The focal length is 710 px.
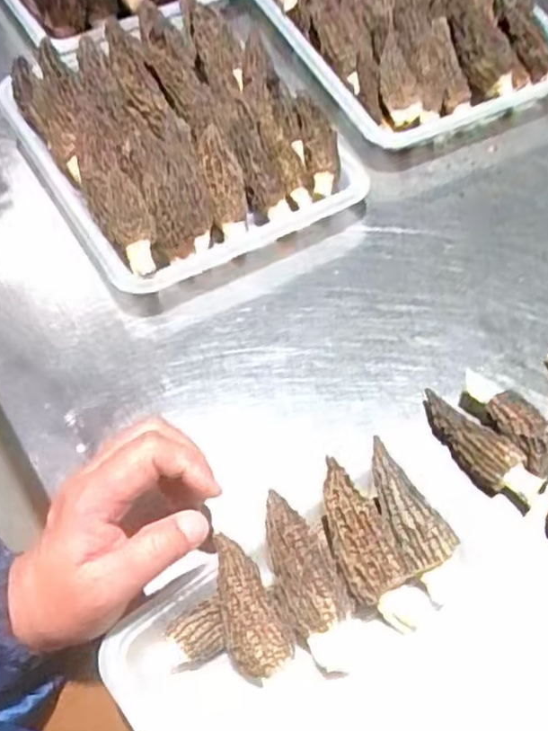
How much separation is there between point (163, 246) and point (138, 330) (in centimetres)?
6.0

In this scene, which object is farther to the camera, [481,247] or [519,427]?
[481,247]

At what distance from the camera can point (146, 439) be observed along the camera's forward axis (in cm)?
35.0

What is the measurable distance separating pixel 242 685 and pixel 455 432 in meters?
0.194

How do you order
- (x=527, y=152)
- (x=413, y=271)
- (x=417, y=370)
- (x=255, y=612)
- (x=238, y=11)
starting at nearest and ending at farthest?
(x=255, y=612) → (x=417, y=370) → (x=413, y=271) → (x=527, y=152) → (x=238, y=11)

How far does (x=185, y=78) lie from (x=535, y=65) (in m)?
0.292

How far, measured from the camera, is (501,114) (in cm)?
62.7

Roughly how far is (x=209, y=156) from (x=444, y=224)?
0.609ft

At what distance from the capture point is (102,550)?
341 millimetres

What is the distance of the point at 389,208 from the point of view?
0.586m

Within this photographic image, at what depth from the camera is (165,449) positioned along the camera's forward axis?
349 mm

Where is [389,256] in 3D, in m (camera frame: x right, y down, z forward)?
(0.086, -0.079, 0.548)

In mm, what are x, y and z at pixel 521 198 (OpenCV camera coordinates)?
(195, -128, 581)

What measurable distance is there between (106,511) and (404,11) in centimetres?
51.5

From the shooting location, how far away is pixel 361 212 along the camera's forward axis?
1.871ft

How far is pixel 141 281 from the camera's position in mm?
496

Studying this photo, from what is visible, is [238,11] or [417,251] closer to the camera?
[417,251]

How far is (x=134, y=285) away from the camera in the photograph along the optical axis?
1.641ft

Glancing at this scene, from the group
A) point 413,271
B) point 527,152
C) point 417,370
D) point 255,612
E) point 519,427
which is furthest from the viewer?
point 527,152

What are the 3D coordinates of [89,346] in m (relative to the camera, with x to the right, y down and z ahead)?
(-0.130, -0.012, 0.515)

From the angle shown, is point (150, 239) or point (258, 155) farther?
point (258, 155)

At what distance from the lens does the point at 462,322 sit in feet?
1.657

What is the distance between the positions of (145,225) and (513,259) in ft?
0.871
